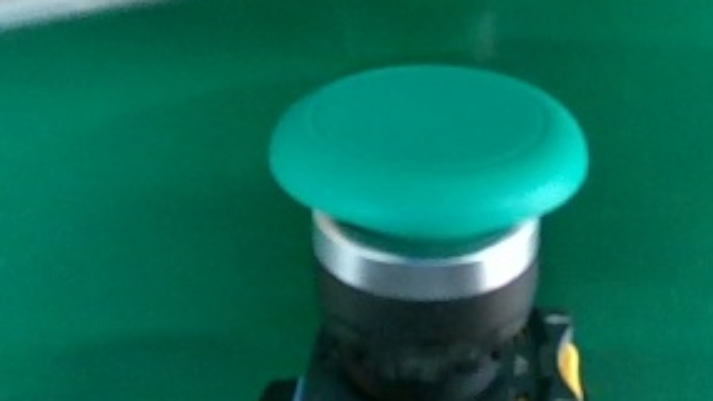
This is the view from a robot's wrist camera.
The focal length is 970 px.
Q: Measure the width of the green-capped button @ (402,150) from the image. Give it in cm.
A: Approximately 4 cm
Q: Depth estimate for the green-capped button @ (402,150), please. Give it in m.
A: Approximately 0.13 m
